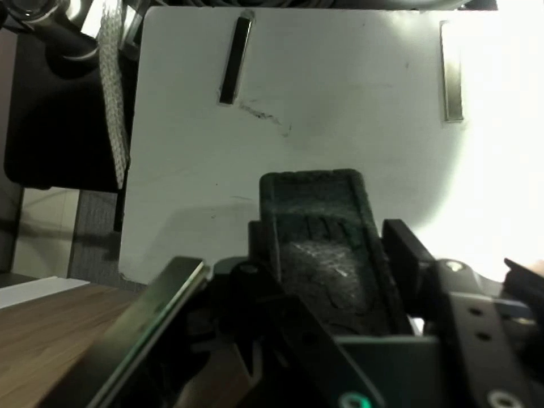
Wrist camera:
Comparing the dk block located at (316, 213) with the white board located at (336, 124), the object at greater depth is the white board.
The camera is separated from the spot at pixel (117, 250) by 1336 mm.
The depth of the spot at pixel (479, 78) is 267 mm.
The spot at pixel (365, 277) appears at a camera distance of 137 mm.
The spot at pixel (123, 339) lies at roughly 91 mm from the camera.
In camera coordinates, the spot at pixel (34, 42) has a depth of 390 mm.
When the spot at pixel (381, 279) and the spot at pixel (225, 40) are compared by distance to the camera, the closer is the spot at pixel (381, 279).
